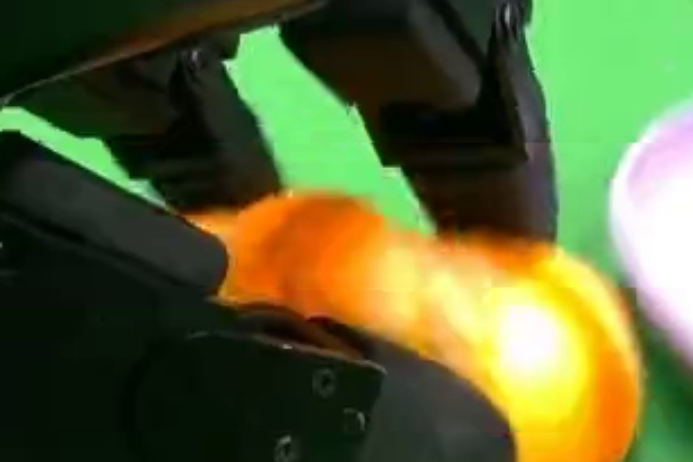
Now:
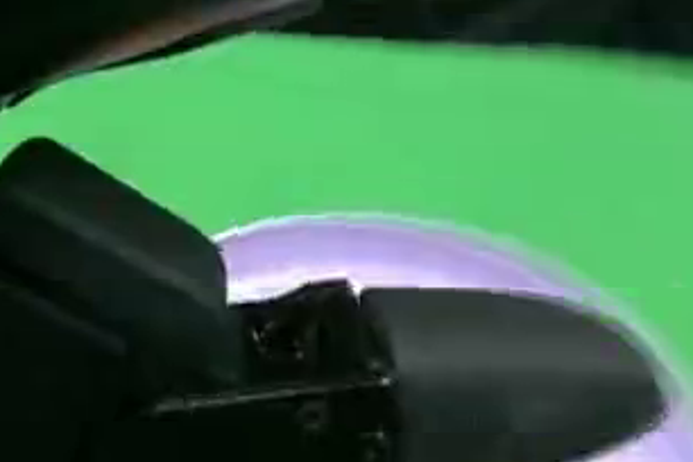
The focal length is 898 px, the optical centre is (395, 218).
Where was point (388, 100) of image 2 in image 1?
out of view
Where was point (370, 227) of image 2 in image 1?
out of view
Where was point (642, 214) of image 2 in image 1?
out of view
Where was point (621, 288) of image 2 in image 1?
out of view
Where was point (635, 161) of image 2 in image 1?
out of view
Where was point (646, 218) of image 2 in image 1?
out of view
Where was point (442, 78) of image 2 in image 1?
out of view
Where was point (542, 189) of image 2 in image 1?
out of view
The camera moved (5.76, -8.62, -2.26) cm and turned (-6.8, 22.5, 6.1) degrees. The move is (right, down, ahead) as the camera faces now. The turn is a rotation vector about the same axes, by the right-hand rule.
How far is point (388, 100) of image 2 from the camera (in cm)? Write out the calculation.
In image 1: out of view, so can't triangulate
Estimated depth ~ 48.8 cm
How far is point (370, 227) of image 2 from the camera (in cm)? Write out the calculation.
In image 1: out of view, so can't triangulate
Estimated depth ~ 33.0 cm
